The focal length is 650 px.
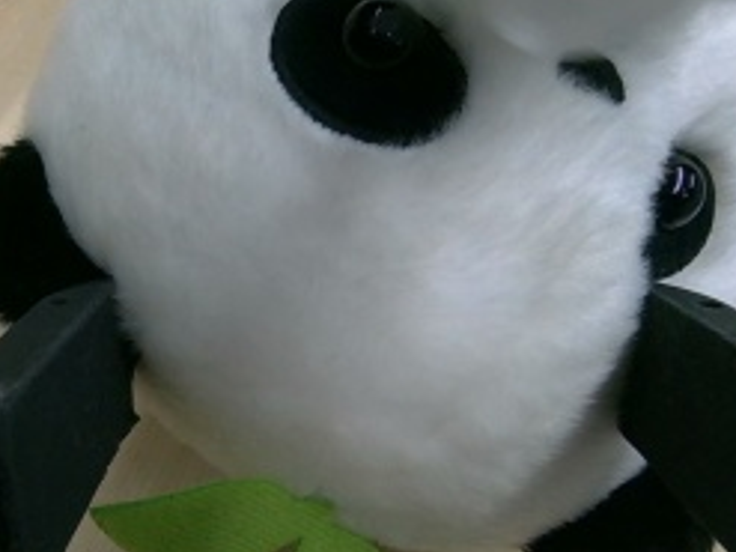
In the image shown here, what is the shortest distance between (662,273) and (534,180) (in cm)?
2.3

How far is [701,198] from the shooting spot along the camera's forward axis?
9.2 cm

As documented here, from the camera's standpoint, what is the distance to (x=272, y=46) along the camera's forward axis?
7.8 centimetres

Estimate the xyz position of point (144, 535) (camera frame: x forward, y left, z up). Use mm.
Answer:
(83, 29, -34)

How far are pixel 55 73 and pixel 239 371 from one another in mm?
45

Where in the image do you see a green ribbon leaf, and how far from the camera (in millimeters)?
[260, 529], 87 millimeters

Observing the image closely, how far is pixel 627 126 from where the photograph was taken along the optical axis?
89mm

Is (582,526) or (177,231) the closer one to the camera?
(177,231)

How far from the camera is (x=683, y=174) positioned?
0.09m

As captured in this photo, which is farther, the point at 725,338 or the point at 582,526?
the point at 582,526

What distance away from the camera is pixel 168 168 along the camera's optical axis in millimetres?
76

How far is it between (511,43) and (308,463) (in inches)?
2.34

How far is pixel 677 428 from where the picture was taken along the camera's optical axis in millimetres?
79

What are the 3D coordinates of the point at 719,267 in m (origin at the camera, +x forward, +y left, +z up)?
(0.096, -0.050, 0.001)

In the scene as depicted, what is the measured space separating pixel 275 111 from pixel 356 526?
5.6cm

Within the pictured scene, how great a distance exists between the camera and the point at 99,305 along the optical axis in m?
0.08

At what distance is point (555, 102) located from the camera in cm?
8.6
